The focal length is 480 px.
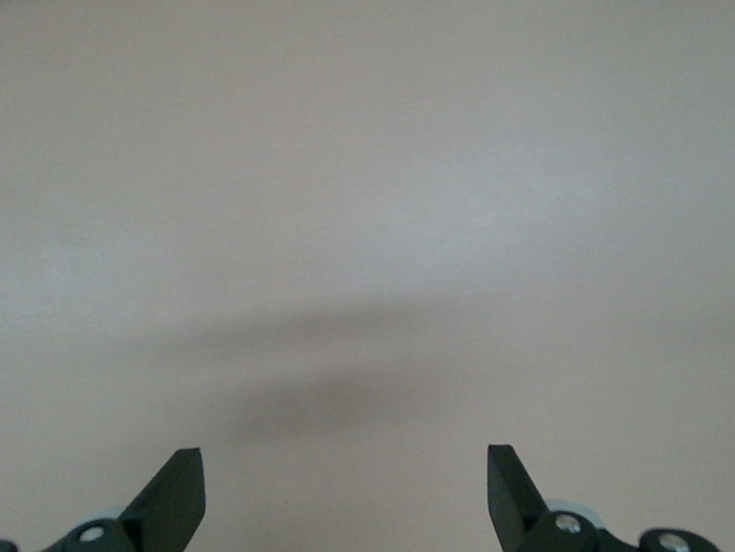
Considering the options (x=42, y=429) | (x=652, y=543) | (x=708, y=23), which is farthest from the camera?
(x=42, y=429)

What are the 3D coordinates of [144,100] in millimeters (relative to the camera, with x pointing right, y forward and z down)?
(-221, 481, -175)

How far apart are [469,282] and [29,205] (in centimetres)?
45.1

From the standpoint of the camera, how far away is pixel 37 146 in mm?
491

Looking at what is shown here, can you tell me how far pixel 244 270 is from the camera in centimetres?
47.8

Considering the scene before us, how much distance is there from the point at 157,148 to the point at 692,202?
0.520 meters

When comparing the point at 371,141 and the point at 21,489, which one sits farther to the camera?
the point at 21,489

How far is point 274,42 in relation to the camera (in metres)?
0.470

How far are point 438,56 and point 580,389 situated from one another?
0.348m

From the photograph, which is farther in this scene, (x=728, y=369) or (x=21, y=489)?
(x=21, y=489)

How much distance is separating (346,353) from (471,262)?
151 mm

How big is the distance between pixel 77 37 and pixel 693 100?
23.69 inches

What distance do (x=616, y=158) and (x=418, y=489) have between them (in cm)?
37.2

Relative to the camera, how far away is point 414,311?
46.7 centimetres

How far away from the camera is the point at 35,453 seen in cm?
50.0

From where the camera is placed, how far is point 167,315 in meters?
0.485

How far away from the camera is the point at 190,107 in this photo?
478mm

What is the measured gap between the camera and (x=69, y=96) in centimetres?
48.7

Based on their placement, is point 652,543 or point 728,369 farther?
point 728,369

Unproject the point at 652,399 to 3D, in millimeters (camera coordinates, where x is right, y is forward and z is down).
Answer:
(274, 452, 119)

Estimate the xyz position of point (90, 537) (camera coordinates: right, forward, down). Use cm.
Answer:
(-6.0, 10.3, 5.6)

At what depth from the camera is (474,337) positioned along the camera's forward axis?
1.521 feet

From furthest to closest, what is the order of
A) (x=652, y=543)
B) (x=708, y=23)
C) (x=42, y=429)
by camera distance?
(x=42, y=429) > (x=708, y=23) > (x=652, y=543)
